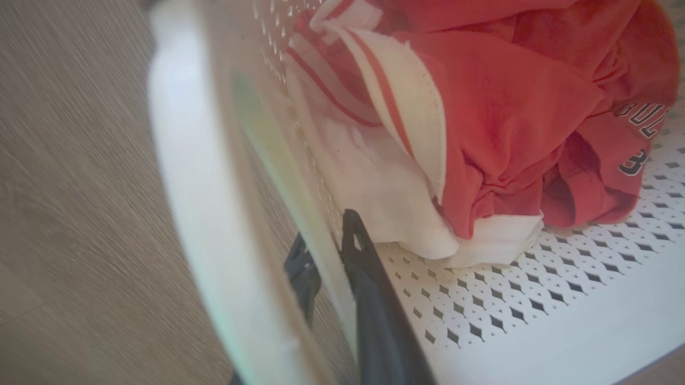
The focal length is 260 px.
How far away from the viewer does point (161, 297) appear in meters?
0.263

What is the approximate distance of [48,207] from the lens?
0.723 feet

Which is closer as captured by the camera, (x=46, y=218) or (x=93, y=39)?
(x=93, y=39)

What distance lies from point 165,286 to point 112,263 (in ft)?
0.173

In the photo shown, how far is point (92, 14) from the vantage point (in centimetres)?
18.2

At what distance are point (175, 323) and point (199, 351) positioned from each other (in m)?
0.047

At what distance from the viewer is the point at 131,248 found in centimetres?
24.2

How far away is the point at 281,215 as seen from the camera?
24.3cm

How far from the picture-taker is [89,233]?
0.763 ft

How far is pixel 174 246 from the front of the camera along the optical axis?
246 millimetres

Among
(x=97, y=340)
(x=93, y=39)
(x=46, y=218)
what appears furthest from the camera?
(x=97, y=340)

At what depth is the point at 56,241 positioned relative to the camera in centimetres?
23.1

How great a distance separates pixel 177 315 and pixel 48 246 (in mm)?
135

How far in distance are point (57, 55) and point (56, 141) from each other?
0.068 metres

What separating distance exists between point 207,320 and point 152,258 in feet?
0.294

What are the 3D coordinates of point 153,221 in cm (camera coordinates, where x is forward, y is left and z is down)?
(23.6, 17.0, 3.5)

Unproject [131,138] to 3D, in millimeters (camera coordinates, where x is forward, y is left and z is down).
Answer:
(212, 171, -37)

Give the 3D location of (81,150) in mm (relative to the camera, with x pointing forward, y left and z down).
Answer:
(209, 214, -27)

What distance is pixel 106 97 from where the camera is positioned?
0.656 feet

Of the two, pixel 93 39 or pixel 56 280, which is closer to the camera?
pixel 93 39

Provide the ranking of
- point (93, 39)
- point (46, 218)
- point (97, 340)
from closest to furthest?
1. point (93, 39)
2. point (46, 218)
3. point (97, 340)

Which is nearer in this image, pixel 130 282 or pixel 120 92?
pixel 120 92

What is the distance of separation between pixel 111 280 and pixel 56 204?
0.087m
